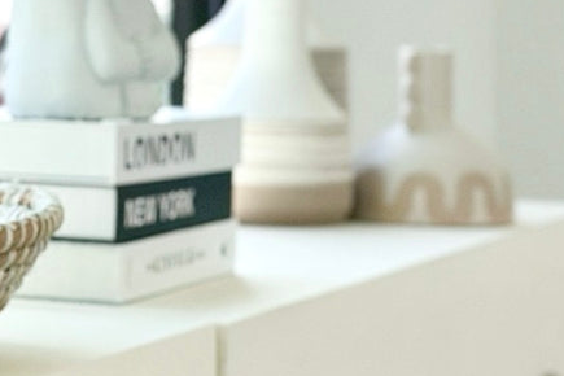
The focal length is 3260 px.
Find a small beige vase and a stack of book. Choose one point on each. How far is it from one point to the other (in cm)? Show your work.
Small beige vase: pixel (429, 158), depth ~ 253.7 cm
Stack of book: pixel (105, 191), depth ~ 205.2 cm
Gap across the image ~ 28.7 cm
Depth gap = 253.7 - 205.2 = 48.5 cm
Distance = sqrt(gap across the image**2 + depth gap**2) = sqrt(28.7**2 + 48.5**2) = 56.4 cm
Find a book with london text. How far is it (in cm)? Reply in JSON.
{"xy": [70, 145], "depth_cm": 207.4}
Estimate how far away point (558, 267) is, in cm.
259.7
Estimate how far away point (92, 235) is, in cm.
204.2
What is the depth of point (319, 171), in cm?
251.1
